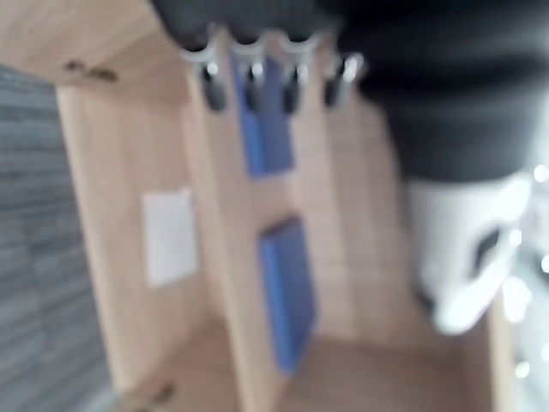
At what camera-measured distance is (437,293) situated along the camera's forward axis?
0.075 meters

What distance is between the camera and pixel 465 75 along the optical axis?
47mm

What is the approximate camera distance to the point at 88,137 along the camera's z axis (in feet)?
1.913

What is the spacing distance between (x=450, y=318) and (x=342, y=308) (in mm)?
624

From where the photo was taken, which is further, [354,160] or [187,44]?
[354,160]

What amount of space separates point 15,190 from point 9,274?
16.9cm

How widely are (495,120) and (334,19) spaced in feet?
0.134

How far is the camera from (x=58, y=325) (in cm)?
62.0

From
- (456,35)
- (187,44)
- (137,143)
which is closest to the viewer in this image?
(456,35)

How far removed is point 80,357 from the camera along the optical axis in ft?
2.173

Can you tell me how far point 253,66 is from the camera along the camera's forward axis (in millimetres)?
151

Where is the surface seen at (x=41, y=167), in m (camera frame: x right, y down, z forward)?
(-0.511, -0.117, 0.569)

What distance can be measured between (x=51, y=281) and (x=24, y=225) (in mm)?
138

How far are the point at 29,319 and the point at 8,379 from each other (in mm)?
123

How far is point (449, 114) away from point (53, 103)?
77.3cm

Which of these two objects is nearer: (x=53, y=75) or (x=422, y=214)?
(x=422, y=214)

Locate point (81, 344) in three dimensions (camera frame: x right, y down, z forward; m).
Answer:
(-0.494, 0.303, 0.663)

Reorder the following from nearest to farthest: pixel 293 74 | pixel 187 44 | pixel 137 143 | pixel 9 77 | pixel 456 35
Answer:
pixel 456 35
pixel 187 44
pixel 293 74
pixel 9 77
pixel 137 143

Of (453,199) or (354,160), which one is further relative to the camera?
(354,160)

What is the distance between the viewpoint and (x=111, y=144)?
0.620 meters

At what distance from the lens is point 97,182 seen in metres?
0.591

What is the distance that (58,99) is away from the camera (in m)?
0.555

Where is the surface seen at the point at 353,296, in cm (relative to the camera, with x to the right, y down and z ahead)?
(17.5, 17.9, 64.4)
